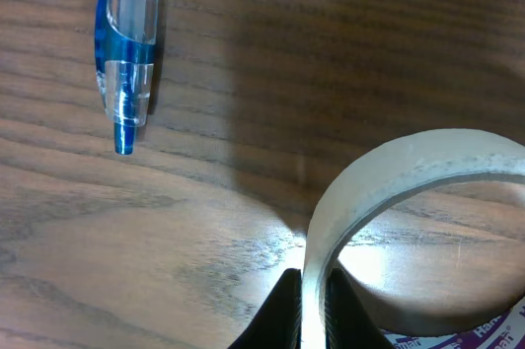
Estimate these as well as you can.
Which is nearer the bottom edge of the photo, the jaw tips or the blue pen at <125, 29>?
the jaw tips
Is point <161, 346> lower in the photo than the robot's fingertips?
yes
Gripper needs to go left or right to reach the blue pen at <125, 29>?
left
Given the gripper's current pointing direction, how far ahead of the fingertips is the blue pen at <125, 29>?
roughly 1.6cm
